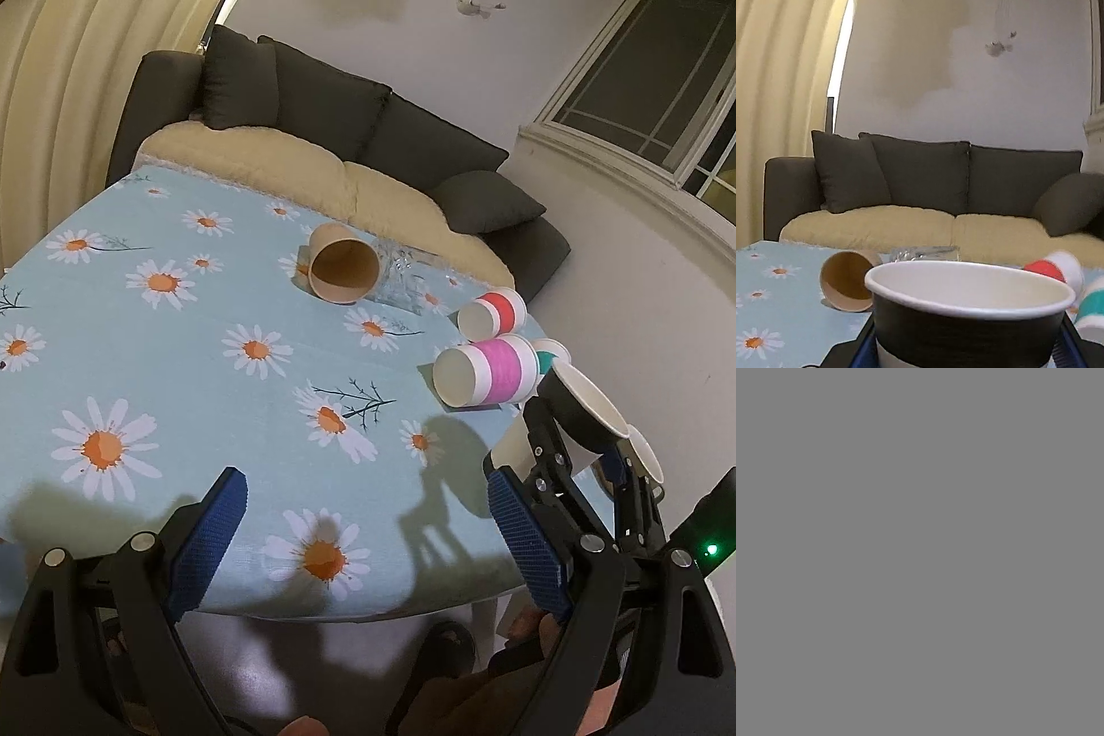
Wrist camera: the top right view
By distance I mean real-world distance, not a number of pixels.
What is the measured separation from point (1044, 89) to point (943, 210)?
840 mm

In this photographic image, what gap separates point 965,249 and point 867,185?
1.727 feet

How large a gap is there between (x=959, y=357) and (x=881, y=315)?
2.6 cm

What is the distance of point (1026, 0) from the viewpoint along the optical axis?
1440 mm

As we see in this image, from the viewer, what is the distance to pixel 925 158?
4.438ft

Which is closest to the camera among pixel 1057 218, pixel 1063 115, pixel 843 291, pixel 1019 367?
pixel 1019 367

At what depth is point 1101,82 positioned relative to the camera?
127.7 centimetres

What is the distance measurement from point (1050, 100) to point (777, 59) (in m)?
1.348

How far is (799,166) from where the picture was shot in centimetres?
99.8

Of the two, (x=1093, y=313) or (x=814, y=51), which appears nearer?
(x=1093, y=313)

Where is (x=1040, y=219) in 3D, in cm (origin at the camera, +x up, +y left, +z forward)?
(-12.4, -45.7, 106.5)

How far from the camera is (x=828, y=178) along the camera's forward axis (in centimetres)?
107.6

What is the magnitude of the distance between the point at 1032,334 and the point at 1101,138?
147.9 centimetres

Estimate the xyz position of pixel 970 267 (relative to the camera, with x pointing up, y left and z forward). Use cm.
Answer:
(-3.5, -2.0, 11.9)

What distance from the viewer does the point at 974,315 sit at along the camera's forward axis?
6.5 cm

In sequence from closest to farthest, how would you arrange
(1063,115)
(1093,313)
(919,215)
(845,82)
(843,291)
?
(1093,313) < (843,291) < (919,215) < (1063,115) < (845,82)

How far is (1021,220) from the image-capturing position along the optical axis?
45.05 inches

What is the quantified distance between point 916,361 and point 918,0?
1872 mm

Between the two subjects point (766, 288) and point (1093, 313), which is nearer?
point (1093, 313)

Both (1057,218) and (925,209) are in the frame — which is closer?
(1057,218)

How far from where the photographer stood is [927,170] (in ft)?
4.412

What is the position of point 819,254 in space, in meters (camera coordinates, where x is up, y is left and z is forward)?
(-0.120, 0.187, 0.516)

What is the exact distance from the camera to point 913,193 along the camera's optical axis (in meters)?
1.330
